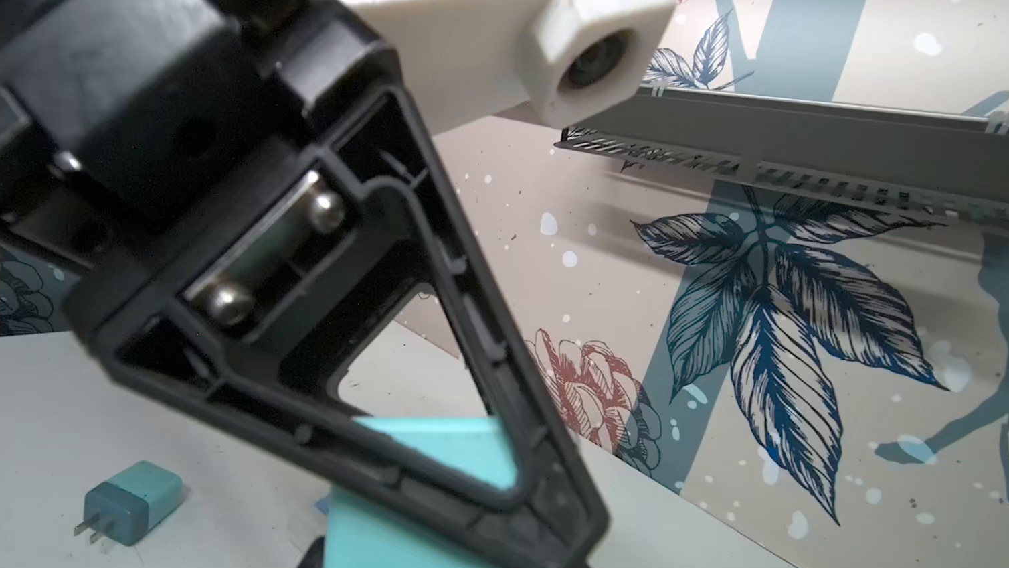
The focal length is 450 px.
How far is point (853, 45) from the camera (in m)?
0.465
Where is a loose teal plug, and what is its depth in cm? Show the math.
Location: (131, 501)
Opposite edges: (106, 479), (150, 531)
Size in the image = sqrt((150 - 106)^2 + (531 - 479)^2) = 68 px
Real size ≈ 4.6 cm
Distance from the camera = focal length * real size / size in the image = 450 * 4.6 / 68 = 30.4 cm
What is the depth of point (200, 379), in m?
0.079
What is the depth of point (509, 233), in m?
0.735
